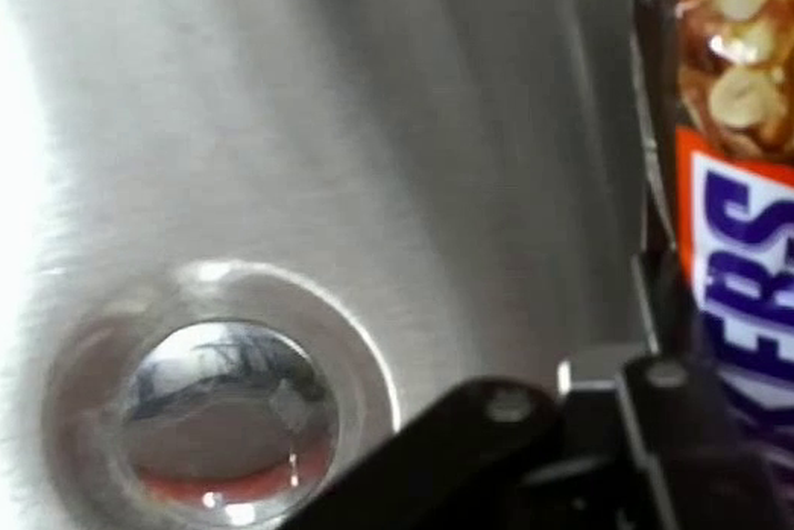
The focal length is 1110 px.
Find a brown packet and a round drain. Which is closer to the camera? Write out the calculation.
Brown packet: at (749, 25), depth ≈ 14.1 cm
Round drain: at (216, 397), depth ≈ 22.2 cm
Comparison: 14.1 < 22.2
Closer to the camera: brown packet
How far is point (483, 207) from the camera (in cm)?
21.5
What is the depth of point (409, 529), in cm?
10.0
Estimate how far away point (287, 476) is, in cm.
22.6
